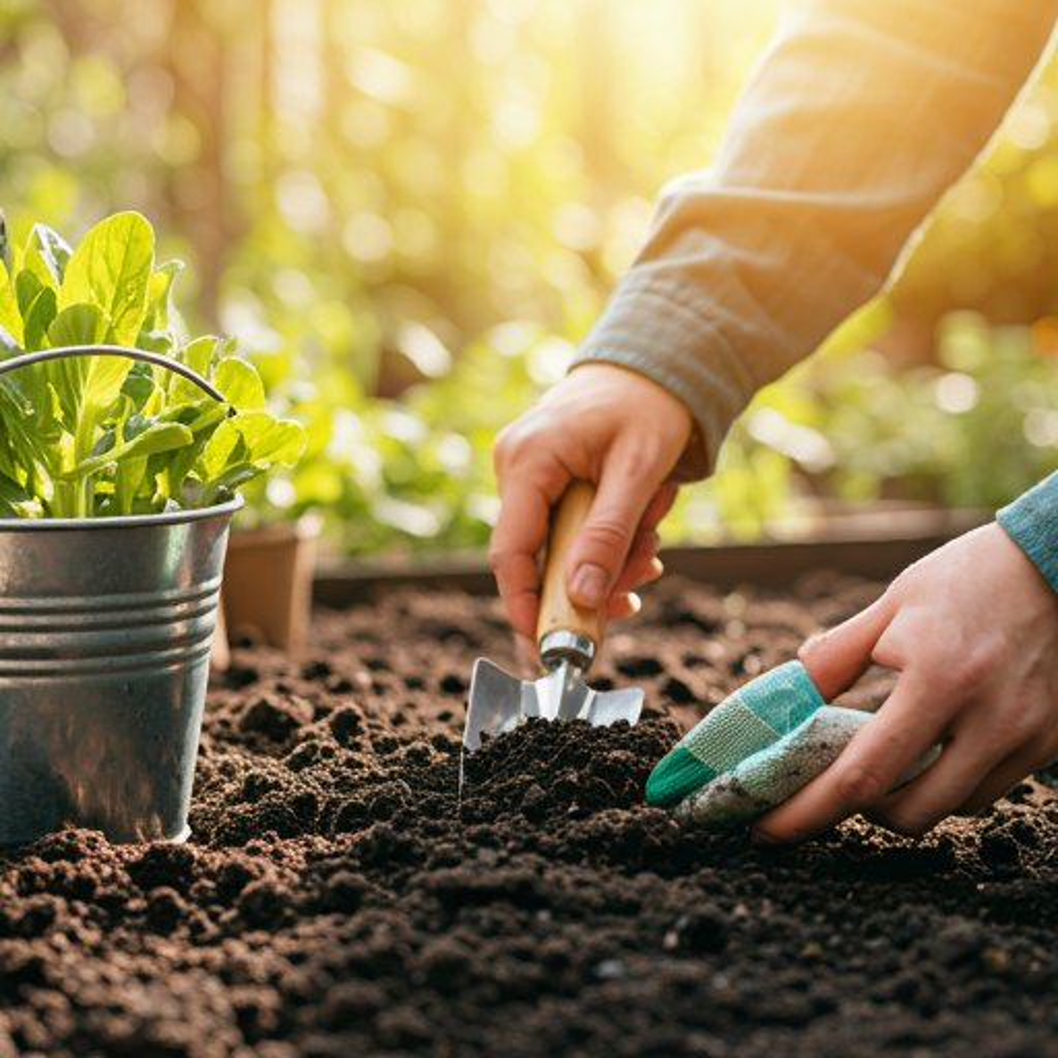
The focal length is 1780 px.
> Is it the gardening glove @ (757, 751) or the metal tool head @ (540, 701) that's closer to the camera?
the gardening glove
